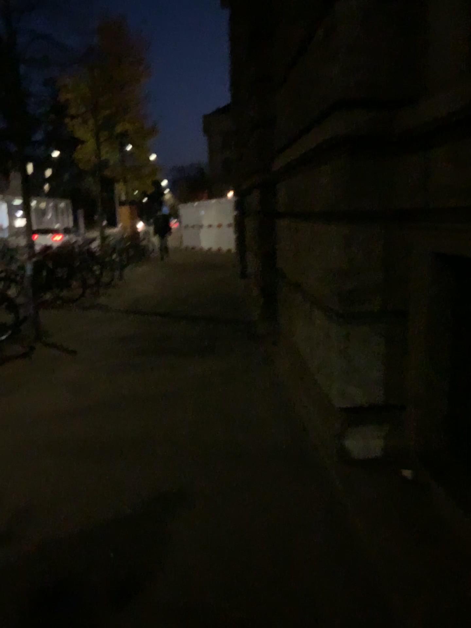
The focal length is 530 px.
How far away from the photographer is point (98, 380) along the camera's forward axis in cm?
452

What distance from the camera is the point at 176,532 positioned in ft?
7.48

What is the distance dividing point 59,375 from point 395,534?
3440mm

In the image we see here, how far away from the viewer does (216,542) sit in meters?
2.20

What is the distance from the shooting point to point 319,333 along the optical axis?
9.85ft

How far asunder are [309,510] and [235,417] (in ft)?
3.96

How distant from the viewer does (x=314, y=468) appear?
2742 millimetres

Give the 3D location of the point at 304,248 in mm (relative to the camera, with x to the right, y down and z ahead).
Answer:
(422, -359, 3184)

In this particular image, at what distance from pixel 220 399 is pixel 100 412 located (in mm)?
865

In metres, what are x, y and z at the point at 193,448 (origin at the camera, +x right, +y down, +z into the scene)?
(-0.24, 0.83, 3.08)

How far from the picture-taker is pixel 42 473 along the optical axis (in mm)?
2898

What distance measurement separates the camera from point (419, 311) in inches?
100

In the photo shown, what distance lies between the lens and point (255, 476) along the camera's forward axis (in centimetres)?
272

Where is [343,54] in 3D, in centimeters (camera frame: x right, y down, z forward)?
(51, -119, 247)

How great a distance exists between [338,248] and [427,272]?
1.48ft

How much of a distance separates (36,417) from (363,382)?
7.68ft

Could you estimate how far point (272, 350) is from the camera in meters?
4.92
